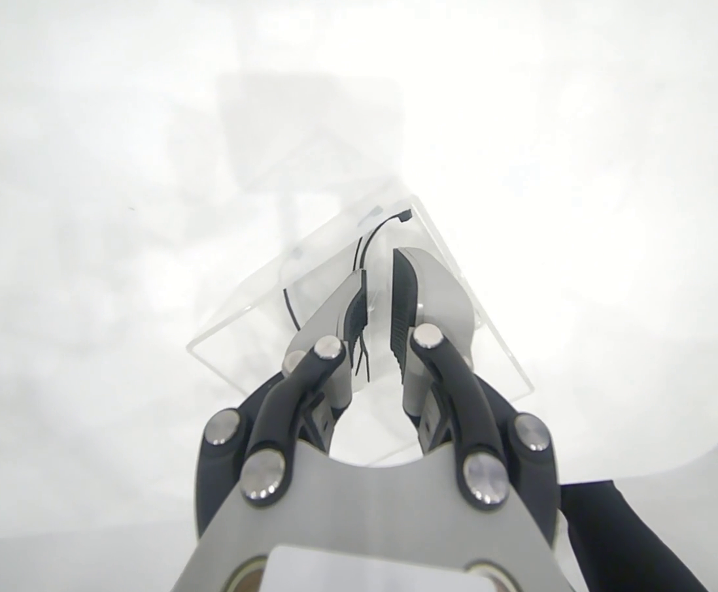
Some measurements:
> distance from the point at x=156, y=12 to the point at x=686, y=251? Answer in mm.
241 mm
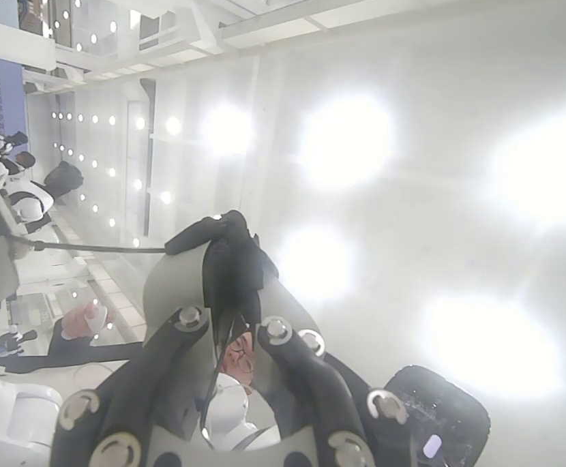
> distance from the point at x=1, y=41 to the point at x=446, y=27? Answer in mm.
6271 mm
